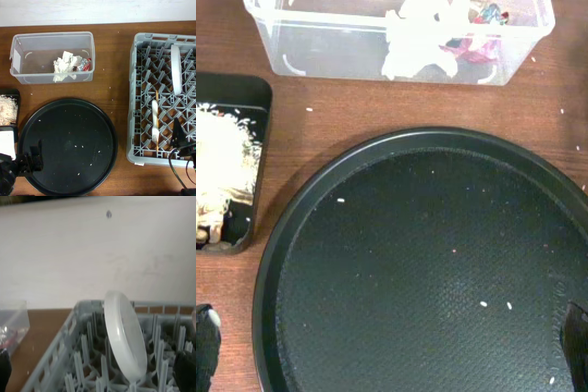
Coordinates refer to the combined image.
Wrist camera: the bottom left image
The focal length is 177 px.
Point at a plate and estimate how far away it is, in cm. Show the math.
Pixel: (124, 334)
Edges: (113, 291), (137, 380)
Size in pixels = √((137 − 113)² + (380 − 291)²) = 92 px
True size ≈ 16.1 cm
Depth = focal length × true size / size in pixels = 177 × 16.1 / 92 = 31.0 cm
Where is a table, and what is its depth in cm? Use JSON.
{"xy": [44, 331], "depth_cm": 57.9}
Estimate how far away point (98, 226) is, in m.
0.58
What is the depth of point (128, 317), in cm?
36.4
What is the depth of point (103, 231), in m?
0.59
